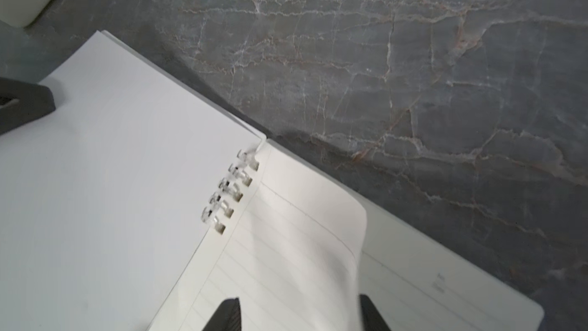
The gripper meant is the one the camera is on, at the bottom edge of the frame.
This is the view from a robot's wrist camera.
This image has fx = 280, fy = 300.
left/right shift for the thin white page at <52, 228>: 0.141m left
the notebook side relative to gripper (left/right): left
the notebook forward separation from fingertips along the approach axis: 0.064m
